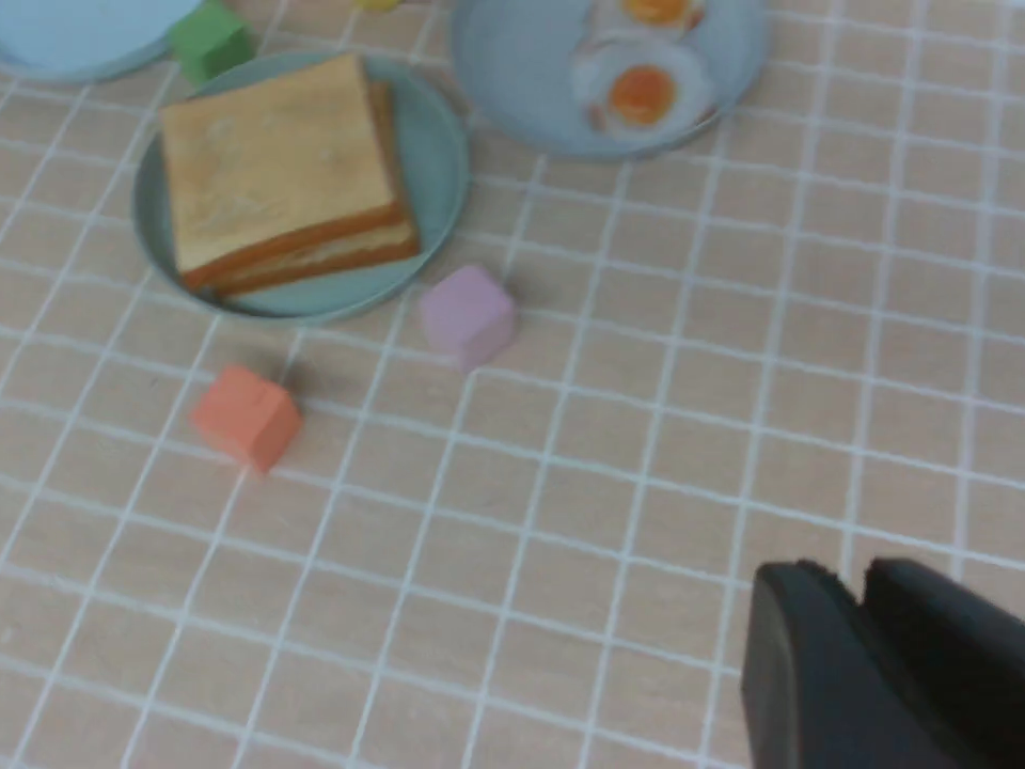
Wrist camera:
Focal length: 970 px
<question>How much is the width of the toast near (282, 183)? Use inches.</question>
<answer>4.5 inches.</answer>
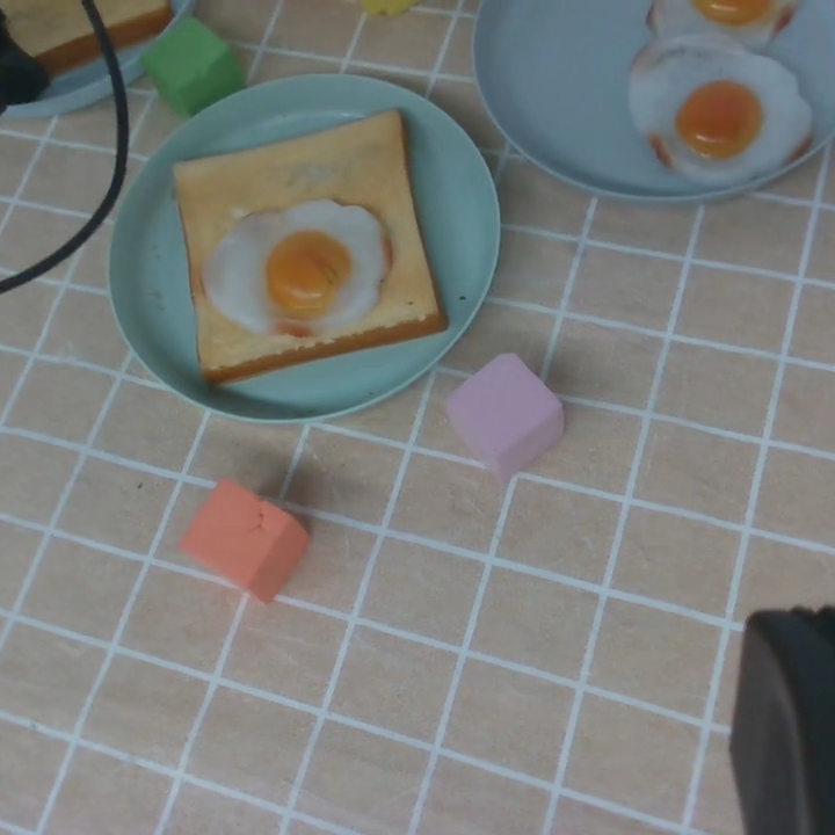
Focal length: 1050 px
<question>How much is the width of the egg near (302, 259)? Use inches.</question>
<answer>3.4 inches.</answer>
